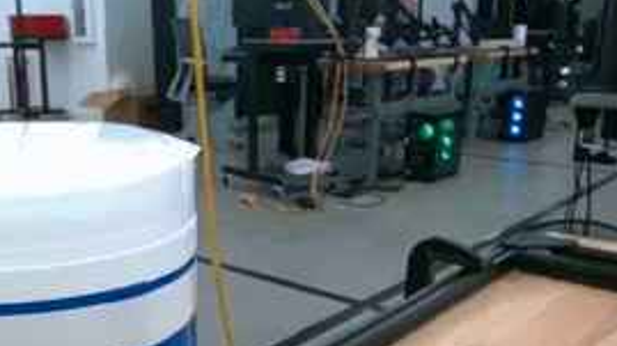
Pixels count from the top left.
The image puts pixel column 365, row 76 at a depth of 4.92m.
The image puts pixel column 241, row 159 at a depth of 5.14m.
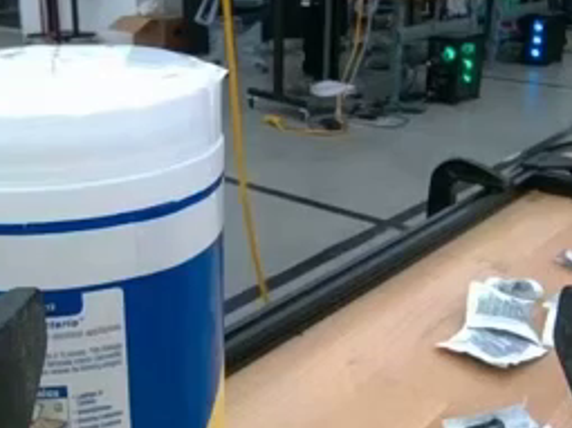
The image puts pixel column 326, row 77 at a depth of 4.85m.
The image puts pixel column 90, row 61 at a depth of 0.22m.
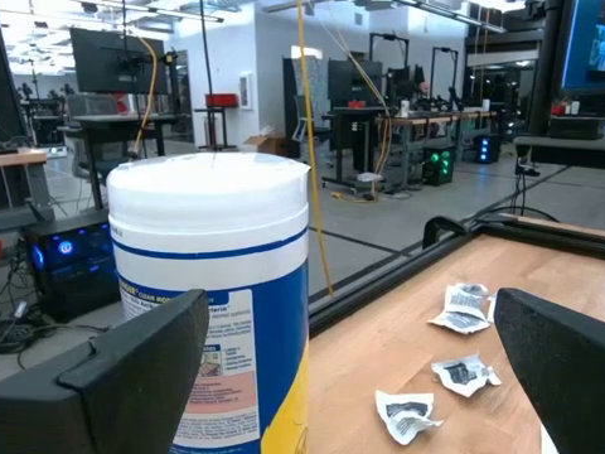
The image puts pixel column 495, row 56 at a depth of 5.41m.
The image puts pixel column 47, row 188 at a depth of 2.20m.
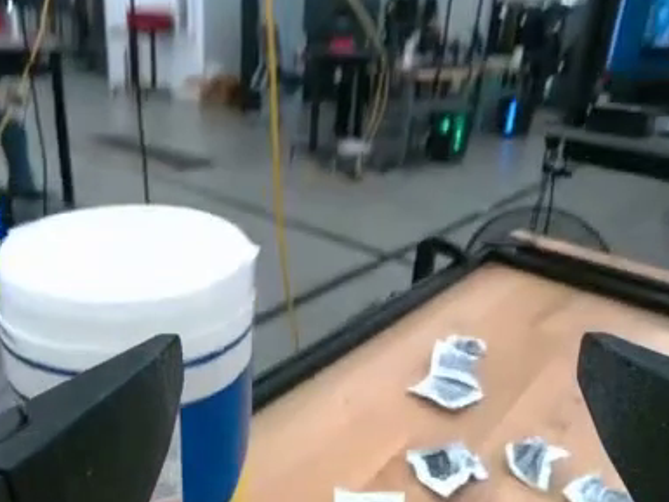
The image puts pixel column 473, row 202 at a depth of 4.05m.
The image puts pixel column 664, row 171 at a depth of 1.04m.
